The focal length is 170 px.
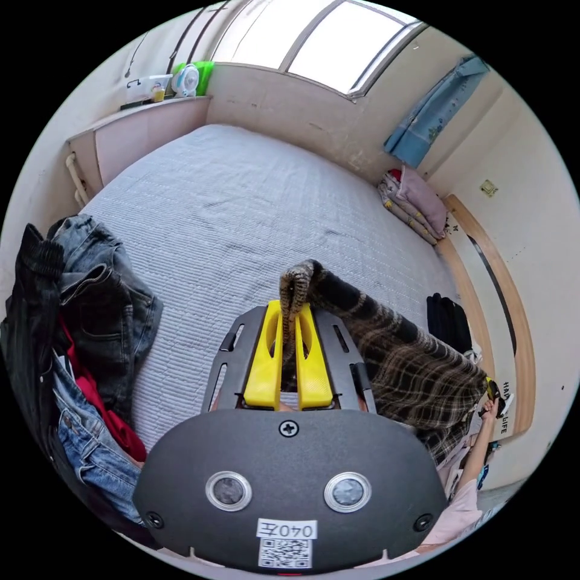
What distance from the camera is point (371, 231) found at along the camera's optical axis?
32.32 inches

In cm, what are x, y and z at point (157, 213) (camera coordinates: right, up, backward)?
(-43.2, 25.7, -39.6)

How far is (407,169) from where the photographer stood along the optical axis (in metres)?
1.035

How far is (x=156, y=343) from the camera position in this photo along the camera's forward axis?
0.889 feet

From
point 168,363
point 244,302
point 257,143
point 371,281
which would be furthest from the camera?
point 257,143

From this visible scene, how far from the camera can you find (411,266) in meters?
0.841

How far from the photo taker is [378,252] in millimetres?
747

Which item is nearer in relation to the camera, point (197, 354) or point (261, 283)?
point (197, 354)

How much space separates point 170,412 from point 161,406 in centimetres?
2.3

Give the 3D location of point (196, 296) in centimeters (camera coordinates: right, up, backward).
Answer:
(-22.5, -0.3, -35.0)

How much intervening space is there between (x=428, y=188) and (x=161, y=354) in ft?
6.449

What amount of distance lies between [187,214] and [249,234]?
0.711 ft

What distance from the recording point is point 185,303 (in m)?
0.334

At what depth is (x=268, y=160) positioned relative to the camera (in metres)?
0.806

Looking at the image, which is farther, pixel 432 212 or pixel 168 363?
pixel 432 212

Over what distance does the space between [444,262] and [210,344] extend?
176.5 centimetres

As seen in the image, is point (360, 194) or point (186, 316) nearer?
point (186, 316)

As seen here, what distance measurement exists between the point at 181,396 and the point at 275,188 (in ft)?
2.650

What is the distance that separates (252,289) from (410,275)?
82.5 cm

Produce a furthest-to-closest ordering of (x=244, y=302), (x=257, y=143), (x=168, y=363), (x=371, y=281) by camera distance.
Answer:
(x=257, y=143) > (x=371, y=281) > (x=244, y=302) > (x=168, y=363)

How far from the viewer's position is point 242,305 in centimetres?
38.6

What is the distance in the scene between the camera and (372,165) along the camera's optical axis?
121.2 centimetres

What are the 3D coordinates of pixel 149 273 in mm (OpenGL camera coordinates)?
(-352, 51, -321)
